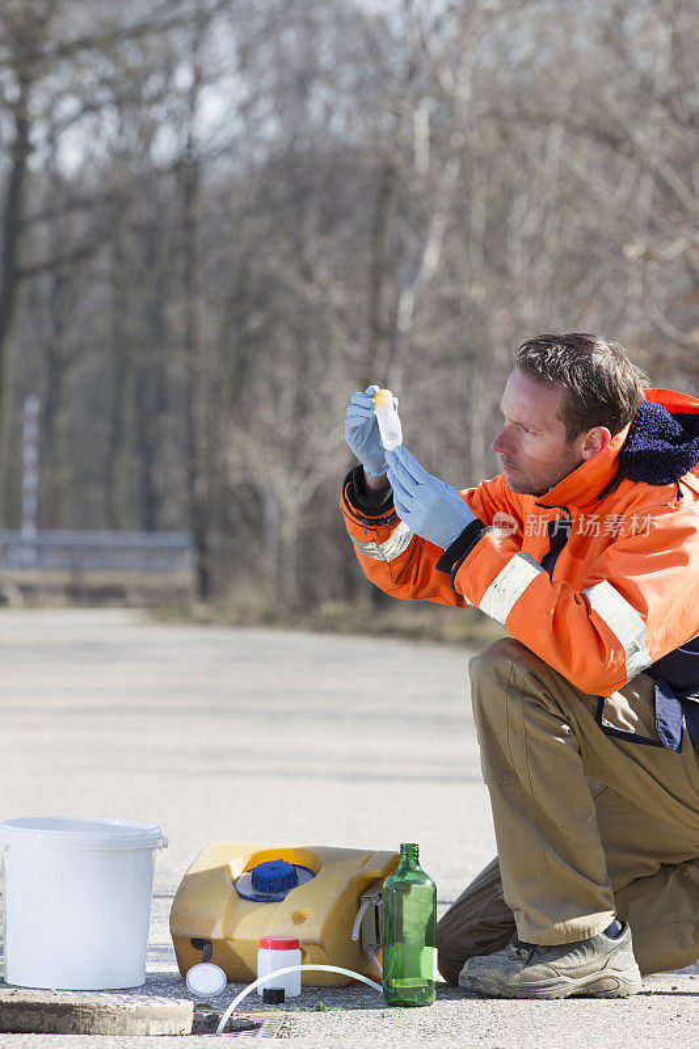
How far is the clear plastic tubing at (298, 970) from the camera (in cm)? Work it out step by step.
Edge pixels: (216, 1029), (382, 987)
Physical size ~ 38.2 cm
Apparent size = sqrt((382 - 216)**2 + (1029 - 987)**2) = 171 px
Focal length ~ 3110 px
Depth = focal length * physical size / apparent size = 3110 * 38.2 / 171 = 694.7 cm
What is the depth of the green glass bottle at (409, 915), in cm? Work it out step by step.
Edge pixels: (409, 842), (409, 1007)
Physical size ~ 37.2 cm
Apparent size = 1007 - 842 = 165 px
Depth = focal length * physical size / apparent size = 3110 * 37.2 / 165 = 701.2 cm
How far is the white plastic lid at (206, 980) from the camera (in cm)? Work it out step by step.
Edge pixels: (185, 980), (227, 980)
Physical size ~ 9.5 cm
Apparent size = 227 - 185 = 42 px
Depth = focal length * physical size / apparent size = 3110 * 9.5 / 42 = 703.5 cm
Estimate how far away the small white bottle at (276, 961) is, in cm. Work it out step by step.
Edge pixels: (285, 936), (285, 999)
Physical size ~ 14.2 cm
Apparent size = 999 - 936 = 63 px
Depth = focal length * physical size / apparent size = 3110 * 14.2 / 63 = 701.0 cm
